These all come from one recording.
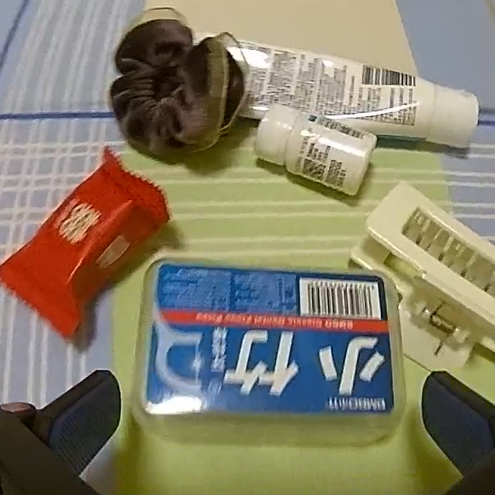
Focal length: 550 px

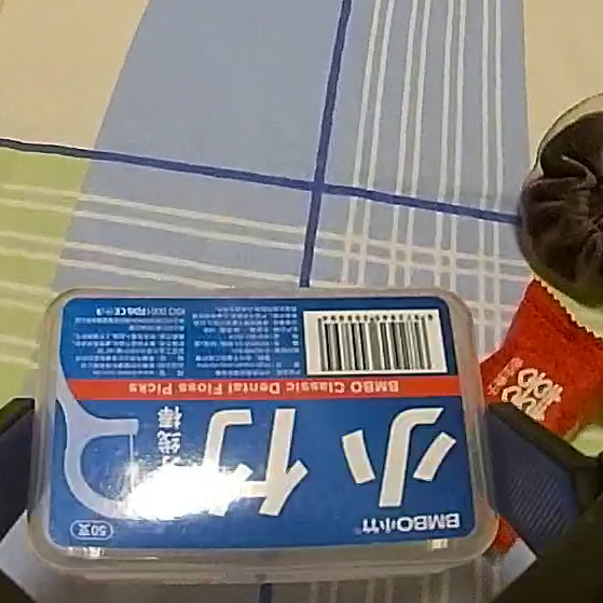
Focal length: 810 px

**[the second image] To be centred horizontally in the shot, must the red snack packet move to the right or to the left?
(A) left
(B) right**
(A) left

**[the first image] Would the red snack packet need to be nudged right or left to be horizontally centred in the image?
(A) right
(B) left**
(A) right

